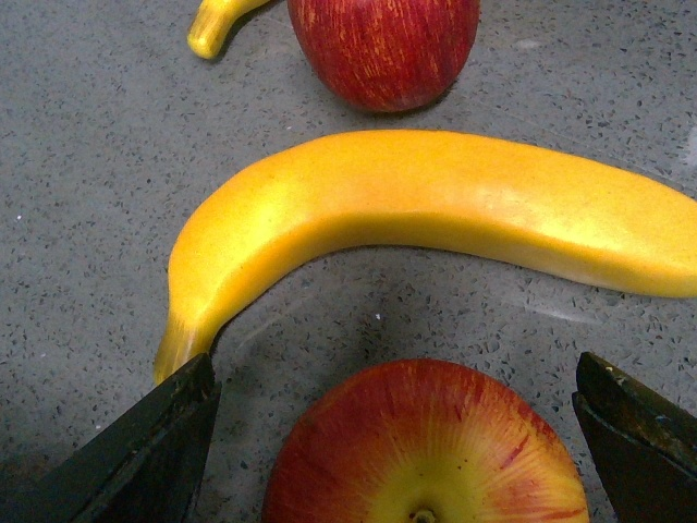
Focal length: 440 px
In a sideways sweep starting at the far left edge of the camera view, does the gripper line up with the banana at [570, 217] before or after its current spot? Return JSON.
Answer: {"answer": "after"}
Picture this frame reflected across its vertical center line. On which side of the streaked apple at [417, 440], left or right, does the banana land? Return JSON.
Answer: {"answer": "left"}
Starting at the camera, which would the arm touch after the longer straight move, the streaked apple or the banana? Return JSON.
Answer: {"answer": "the banana"}
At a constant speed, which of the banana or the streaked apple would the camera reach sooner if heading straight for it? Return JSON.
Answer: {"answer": "the streaked apple"}
